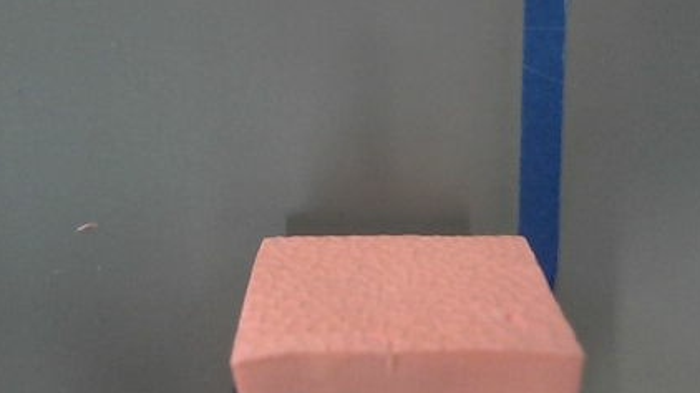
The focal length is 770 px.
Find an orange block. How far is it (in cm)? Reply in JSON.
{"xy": [408, 368], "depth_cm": 12.4}
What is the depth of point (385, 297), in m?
0.14
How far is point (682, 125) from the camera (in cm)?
18.2
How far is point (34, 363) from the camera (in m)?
0.20
